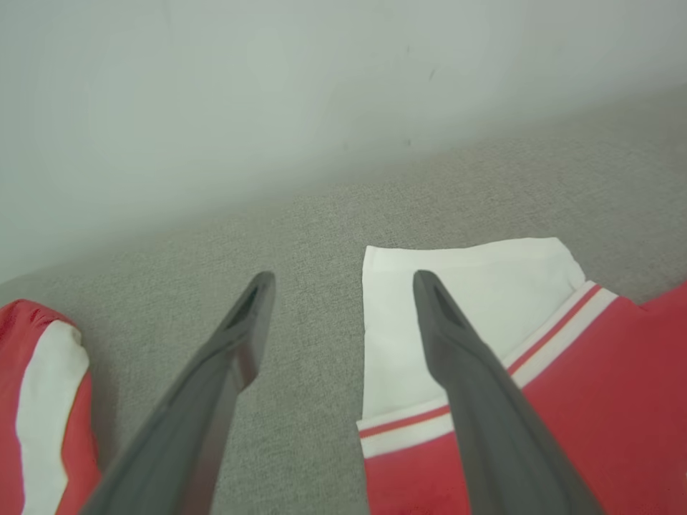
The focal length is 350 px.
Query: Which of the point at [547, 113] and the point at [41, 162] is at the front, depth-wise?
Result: the point at [41, 162]
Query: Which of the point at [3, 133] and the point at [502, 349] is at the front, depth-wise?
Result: the point at [502, 349]
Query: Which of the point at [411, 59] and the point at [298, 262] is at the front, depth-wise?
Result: the point at [298, 262]
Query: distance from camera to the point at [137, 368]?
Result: 213mm
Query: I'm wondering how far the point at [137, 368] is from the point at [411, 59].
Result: 421mm
